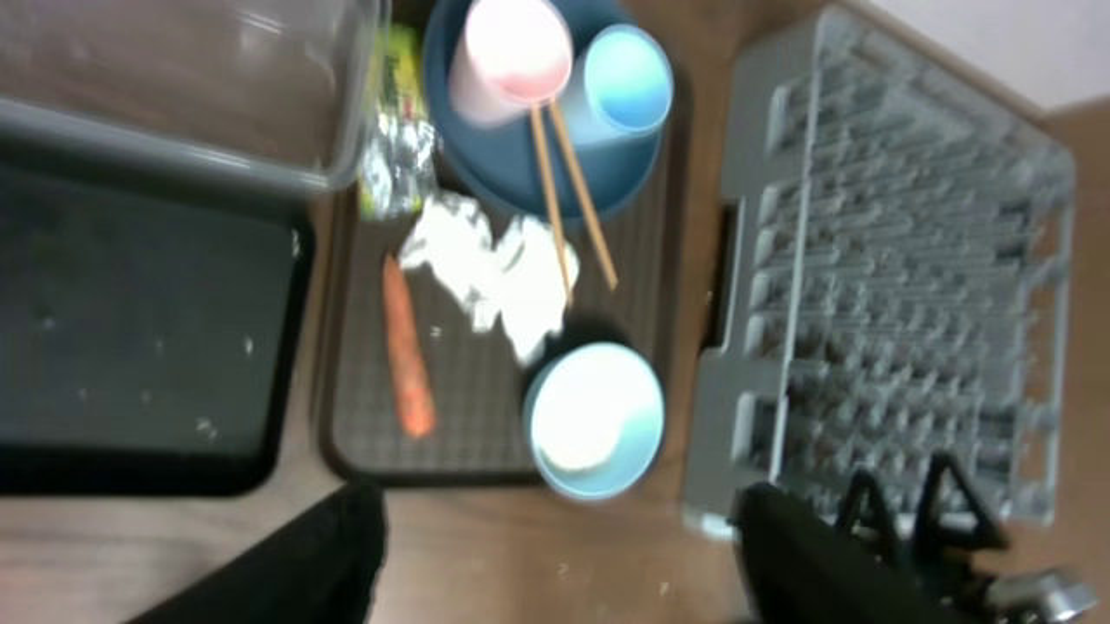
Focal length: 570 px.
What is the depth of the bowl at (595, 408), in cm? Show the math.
True size ≈ 11.6 cm
Opposite edges: (531, 448), (662, 396)
Size in the image = √((662 - 531)² + (448 - 396)²) = 141 px
Distance = focal length × true size / size in the image = 570 × 11.6 / 141 = 46.9 cm
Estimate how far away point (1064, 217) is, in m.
0.70
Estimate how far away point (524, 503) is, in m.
0.47
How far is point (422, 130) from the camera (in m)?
0.40
